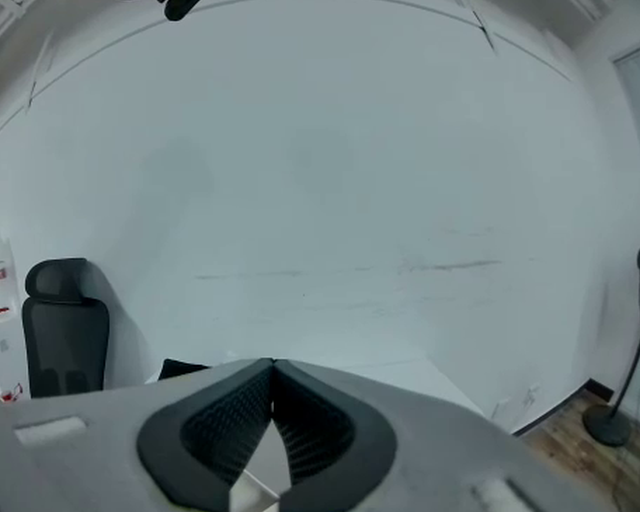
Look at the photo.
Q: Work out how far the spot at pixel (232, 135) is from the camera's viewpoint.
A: about 534mm
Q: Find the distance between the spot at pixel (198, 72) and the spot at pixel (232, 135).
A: about 300mm
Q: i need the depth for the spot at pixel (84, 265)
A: about 459mm
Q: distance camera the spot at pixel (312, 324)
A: about 607mm
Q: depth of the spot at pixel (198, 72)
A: about 496mm
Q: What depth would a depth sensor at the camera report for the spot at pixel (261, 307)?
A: about 584mm
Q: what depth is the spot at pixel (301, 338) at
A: about 606mm
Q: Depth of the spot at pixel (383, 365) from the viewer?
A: about 645mm
